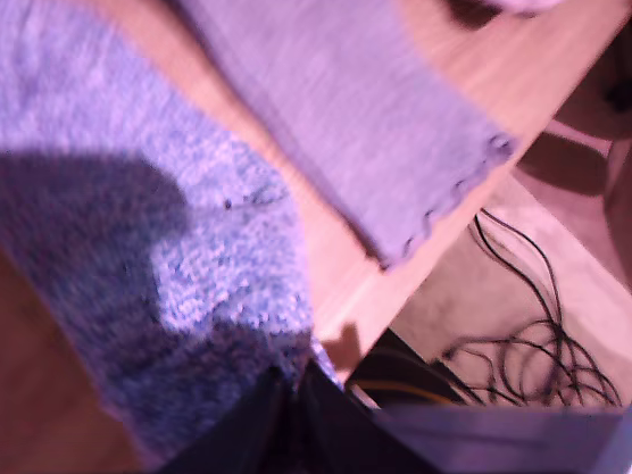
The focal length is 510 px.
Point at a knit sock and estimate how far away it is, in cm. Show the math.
Location: (319, 58)
Edge pixels: (271, 132), (400, 28)
Size in the image = sqrt((400 - 271)**2 + (132 - 28)**2) = 166 px
Real size ~ 7.7 cm
Depth = focal length * real size / size in the image = 510 * 7.7 / 166 = 23.7 cm
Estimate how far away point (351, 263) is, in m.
0.232
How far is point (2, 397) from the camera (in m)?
0.185
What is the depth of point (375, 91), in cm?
23.2
